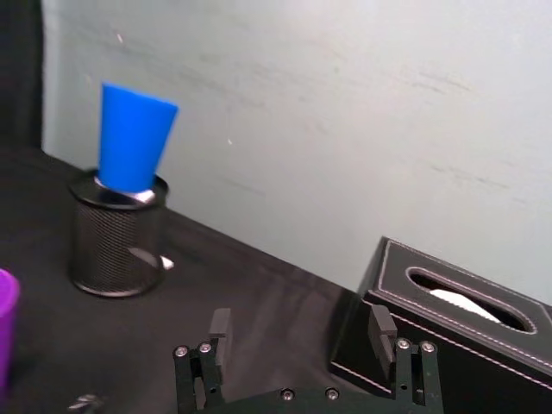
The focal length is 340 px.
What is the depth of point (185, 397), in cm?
12.1
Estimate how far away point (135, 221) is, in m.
0.29
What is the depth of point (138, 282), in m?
0.32
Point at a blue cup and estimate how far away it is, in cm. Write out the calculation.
Pixel: (136, 120)
Edge pixels: (112, 189), (141, 94)
Apparent span = √((141 - 112)² + (189 - 94)²) = 99 px
True span ≈ 8.4 cm
Distance from the camera = focal length × true span / apparent span = 340 × 8.4 / 99 = 28.8 cm
